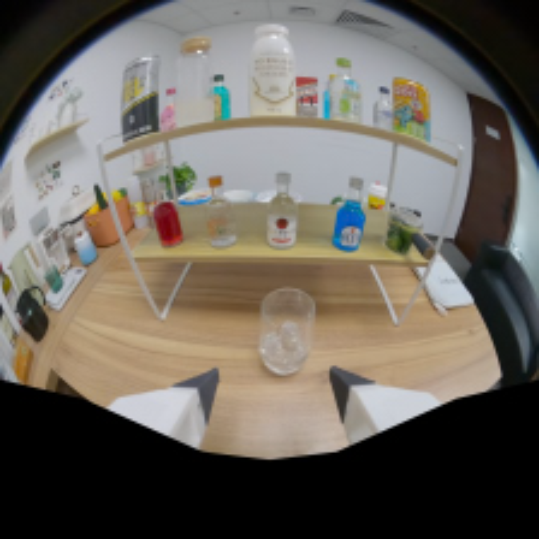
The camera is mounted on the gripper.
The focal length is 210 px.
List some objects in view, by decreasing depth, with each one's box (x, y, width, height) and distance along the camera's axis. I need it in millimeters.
two-tier shelf rack: [96, 116, 368, 209], 285 mm
clear glass cup: [260, 289, 55, 86], 282 mm
red liquid bottle: [154, 190, 29, 58], 268 mm
clear glass bottle: [207, 176, 29, 72], 256 mm
blue liquid bottle: [332, 178, 34, 75], 248 mm
clear glass bottle: [267, 173, 31, 75], 247 mm
glass jar: [385, 207, 39, 48], 245 mm
clear glass bottle: [214, 75, 17, 45], 242 mm

